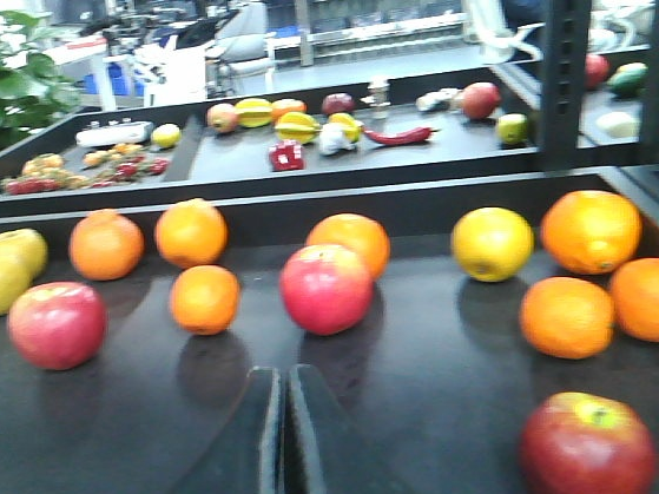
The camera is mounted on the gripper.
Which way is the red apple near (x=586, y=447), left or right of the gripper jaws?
right
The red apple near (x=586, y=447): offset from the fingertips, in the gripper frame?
18.1 cm right, then 15.3 cm down, then 18.5 cm forward
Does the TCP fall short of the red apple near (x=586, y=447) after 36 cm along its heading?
No
